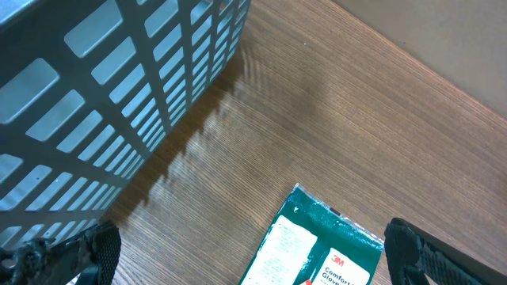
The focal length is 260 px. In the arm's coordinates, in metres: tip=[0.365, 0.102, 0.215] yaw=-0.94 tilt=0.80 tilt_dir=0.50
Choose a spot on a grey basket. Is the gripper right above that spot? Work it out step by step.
Grey basket: at (112, 62)
Spot straight below the gripper: (227, 232)
Error right in the image ≈ -0.070 m
Error up in the image ≈ 0.082 m
Image right, in the arm's axes = (cos(yaw), sin(yaw)) = (cos(-0.94), sin(-0.94)) = (0.590, -0.808)
Image up, in the arm's axes = (-sin(yaw), cos(yaw)) = (0.808, 0.590)
Move = error right × image right + error up × image up = -0.070 × (0.590, -0.808) + 0.082 × (0.808, 0.590) = (0.025, 0.105) m
New position = tip + move = (0.365, 0.102) + (0.025, 0.105) = (0.390, 0.207) m
Length of the move = √(0.025² + 0.105²) = 0.108 m
Lined up (within 0.02 m)? 0.108 ≥ 0.02, so no
